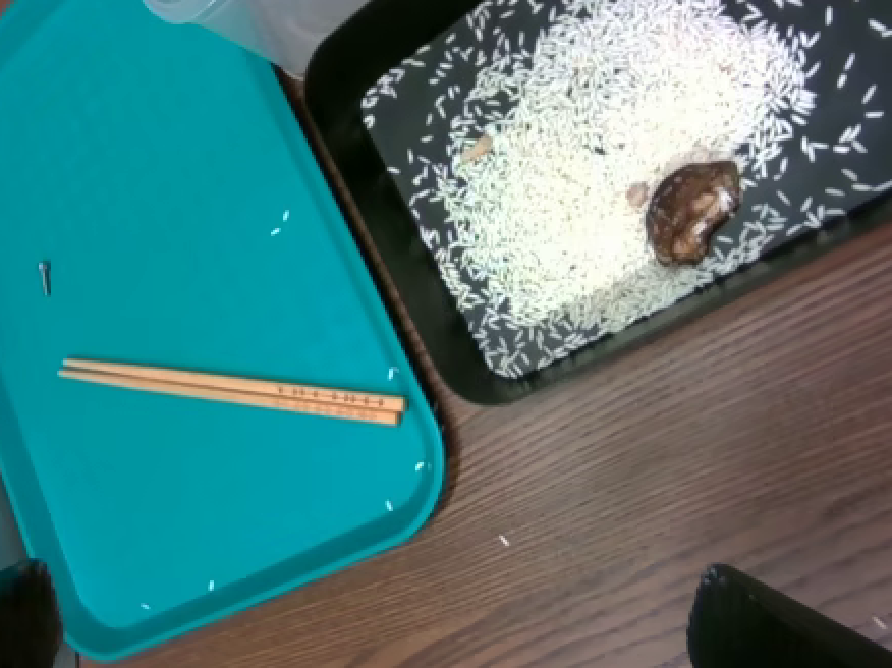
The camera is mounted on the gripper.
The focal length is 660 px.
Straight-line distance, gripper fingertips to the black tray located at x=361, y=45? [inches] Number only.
11.1
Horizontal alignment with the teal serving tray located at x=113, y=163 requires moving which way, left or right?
left
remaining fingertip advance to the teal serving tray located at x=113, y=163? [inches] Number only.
14.0
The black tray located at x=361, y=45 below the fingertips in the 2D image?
no
